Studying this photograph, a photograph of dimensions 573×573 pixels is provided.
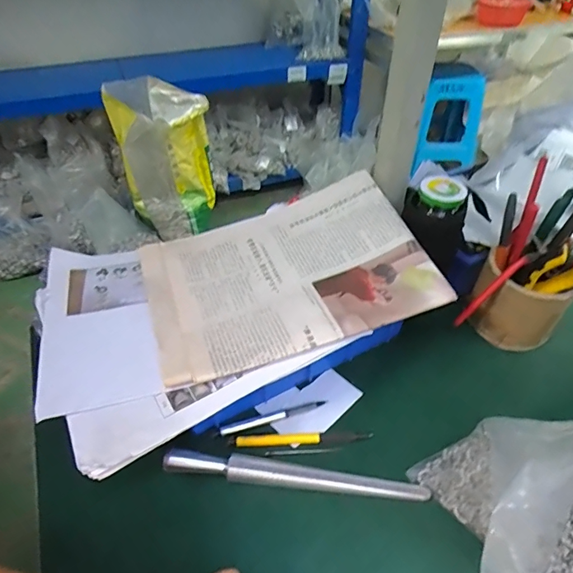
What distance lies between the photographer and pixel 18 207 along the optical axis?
2355 mm

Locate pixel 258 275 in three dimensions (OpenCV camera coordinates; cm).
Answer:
(-3.0, -1.2, 46.8)

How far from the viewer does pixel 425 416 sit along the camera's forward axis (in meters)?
0.461

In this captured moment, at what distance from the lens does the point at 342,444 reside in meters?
0.430

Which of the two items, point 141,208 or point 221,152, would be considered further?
point 221,152

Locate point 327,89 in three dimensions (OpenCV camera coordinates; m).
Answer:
(0.204, -0.978, 2.159)

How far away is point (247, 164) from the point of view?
6.758 ft

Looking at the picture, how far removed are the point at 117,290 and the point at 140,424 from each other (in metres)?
0.177

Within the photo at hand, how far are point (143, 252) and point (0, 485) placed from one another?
3.564 feet

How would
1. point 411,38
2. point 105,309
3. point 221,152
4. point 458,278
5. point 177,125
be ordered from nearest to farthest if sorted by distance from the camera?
point 411,38 → point 105,309 → point 458,278 → point 177,125 → point 221,152

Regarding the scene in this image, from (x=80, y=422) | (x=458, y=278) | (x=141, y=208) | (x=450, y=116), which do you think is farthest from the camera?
(x=450, y=116)

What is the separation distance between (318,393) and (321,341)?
0.101 m

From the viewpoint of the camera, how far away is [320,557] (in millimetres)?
365

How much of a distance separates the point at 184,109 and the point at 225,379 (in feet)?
4.775

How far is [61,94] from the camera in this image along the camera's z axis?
2.403m

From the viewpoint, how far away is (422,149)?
82.33 inches

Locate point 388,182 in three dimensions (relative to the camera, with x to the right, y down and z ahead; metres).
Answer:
(0.117, -0.119, 0.500)

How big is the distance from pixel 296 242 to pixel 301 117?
1.797 metres

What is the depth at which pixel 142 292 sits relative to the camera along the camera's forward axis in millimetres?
465

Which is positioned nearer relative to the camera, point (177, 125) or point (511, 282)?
point (511, 282)

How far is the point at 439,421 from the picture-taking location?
1.492 ft

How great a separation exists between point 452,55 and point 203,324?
2642 millimetres

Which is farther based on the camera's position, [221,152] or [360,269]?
[221,152]
